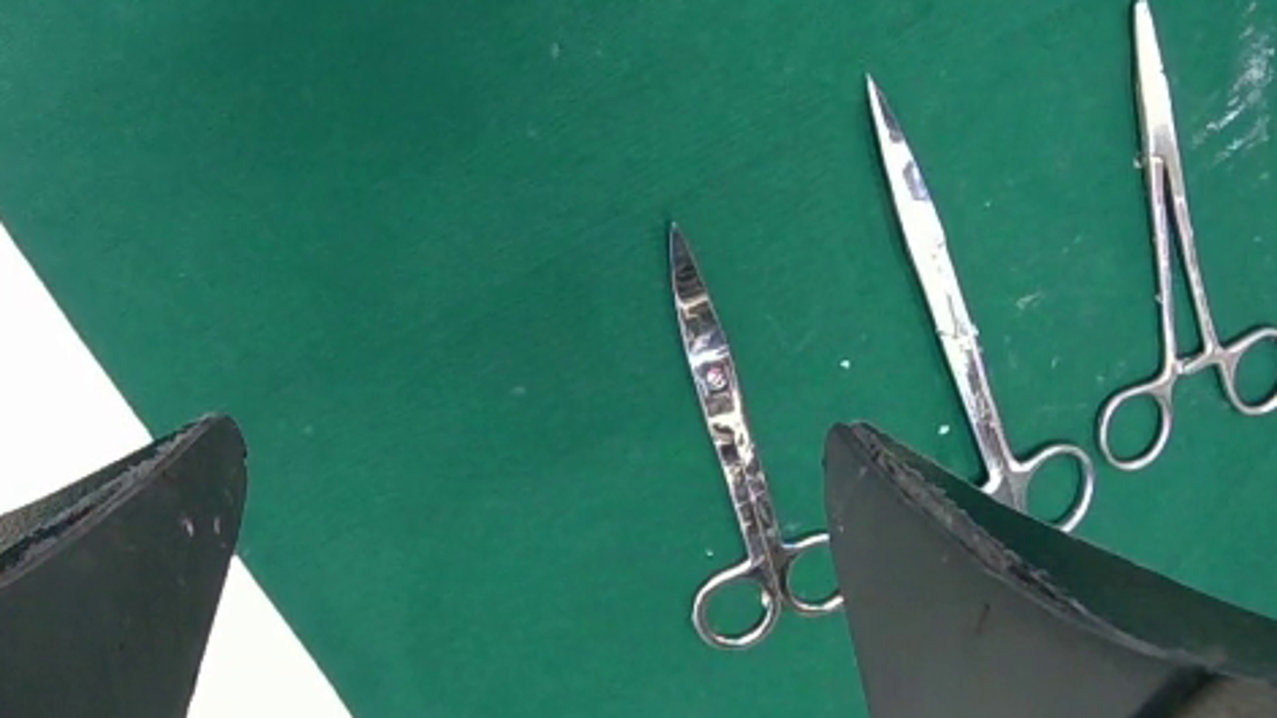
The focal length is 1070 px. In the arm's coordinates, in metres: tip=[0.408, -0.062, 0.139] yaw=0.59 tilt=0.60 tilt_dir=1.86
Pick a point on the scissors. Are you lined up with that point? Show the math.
Scissors: at (768, 564)
Where the gripper would land if it went straight down: (464, 241)
Offset right in the picture ≈ 0.086 m
Offset up in the picture ≈ -0.101 m
Picture right, in the arm's axes = (cos(yaw), sin(yaw)) = (cos(0.59), sin(0.59)) = (0.831, 0.556)
Picture up, in the arm's axes = (-sin(yaw), cos(yaw)) = (-0.556, 0.831)
Move = offset right · picture right + offset up · picture up = 0.086 · (0.831, 0.556) + (-0.101) · (-0.556, 0.831) = (0.128, -0.036) m
New position = tip + move = (0.408, -0.062) + (0.128, -0.036) = (0.536, -0.098) m
Length of the move = √(0.128² + (-0.036)²) = 0.133 m
Lined up (within 0.02 m)? 0.133 ≥ 0.02, so no
